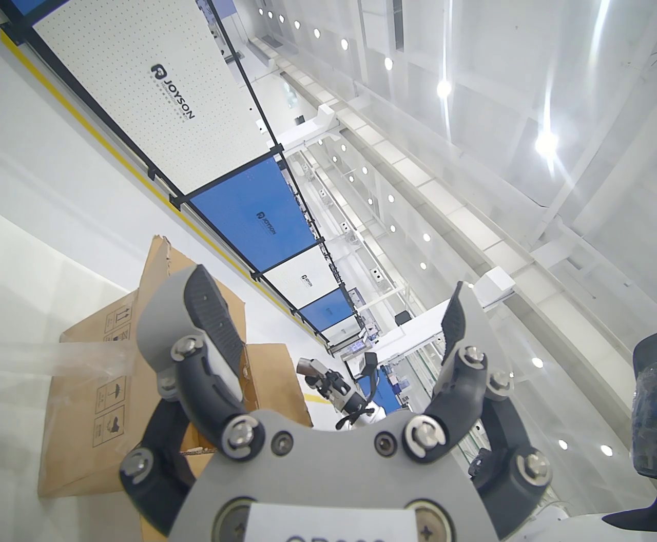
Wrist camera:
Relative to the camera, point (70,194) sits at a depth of 1.22 metres.
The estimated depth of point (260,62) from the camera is 7.21 metres.
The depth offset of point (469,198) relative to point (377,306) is -1.72 metres.
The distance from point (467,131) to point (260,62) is 6.59 metres.
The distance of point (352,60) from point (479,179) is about 4.53 metres.
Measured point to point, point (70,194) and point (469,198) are 6.39 metres apart.
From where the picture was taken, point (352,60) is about 6.16 metres away.
